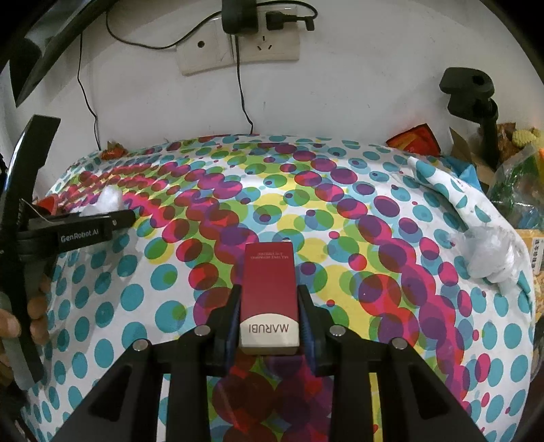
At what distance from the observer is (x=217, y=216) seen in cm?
18.5

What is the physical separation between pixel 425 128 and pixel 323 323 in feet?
0.973

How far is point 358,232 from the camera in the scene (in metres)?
0.158

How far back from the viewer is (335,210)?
17.5 centimetres

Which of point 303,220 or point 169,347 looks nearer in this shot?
point 169,347

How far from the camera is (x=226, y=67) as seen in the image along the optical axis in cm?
21.4

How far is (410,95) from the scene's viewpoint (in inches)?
7.36

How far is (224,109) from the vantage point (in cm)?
26.8

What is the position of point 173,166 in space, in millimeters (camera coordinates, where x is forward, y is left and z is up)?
(258, 132, 96)

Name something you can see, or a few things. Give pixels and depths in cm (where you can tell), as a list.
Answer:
- power outlets (265, 50)
- dark red box (269, 282): 10.4 cm
- spotted tablecloth (391, 211): 17.0 cm

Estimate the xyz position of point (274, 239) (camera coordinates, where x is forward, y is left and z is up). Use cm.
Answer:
(16.2, -0.5, -0.3)

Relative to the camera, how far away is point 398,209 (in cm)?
17.0

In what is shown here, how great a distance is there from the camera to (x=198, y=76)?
22.7cm

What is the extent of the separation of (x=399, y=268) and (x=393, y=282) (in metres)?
0.014

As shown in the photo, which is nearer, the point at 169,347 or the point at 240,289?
the point at 169,347

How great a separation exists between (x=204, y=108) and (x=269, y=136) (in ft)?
0.376

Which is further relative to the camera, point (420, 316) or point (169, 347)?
point (420, 316)

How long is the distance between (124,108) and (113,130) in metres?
0.071
